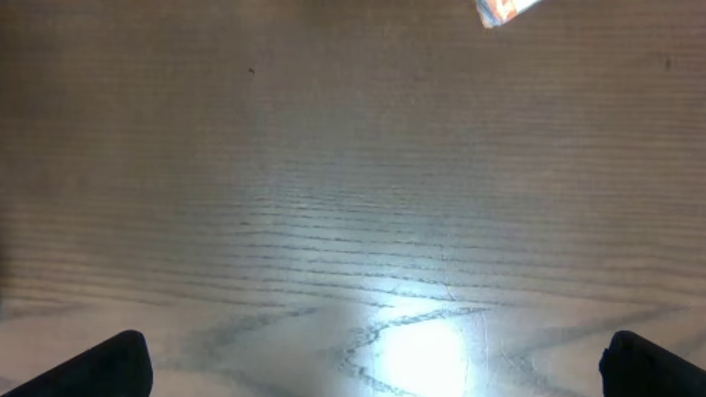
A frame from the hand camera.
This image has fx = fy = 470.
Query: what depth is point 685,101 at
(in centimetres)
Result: Close to 24.9 cm.
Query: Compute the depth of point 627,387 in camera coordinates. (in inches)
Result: 3.2 in from the camera.
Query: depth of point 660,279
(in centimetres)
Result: Around 27.6 cm.
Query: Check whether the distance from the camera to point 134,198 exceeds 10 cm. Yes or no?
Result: yes
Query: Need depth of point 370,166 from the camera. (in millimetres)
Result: Point 370,166 sits about 269 mm away.
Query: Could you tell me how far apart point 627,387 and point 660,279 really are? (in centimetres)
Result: Approximately 24.0 cm.
